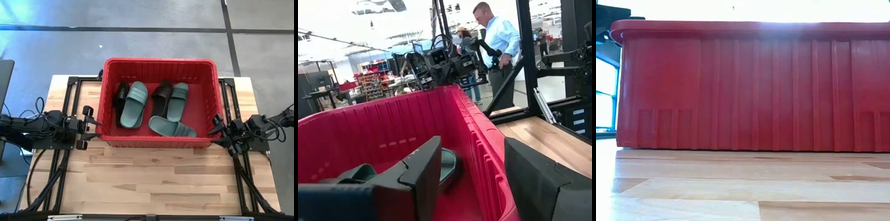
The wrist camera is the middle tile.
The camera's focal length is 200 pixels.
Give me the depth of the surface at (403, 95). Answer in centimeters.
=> 63.0 cm
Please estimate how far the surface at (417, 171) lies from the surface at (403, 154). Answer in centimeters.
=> 62.2 cm
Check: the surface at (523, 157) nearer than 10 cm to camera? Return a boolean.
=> true
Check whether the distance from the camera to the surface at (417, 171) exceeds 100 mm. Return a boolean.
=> false
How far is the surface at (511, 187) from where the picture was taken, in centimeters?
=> 9.0 cm
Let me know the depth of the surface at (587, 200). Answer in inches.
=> 1.8 in
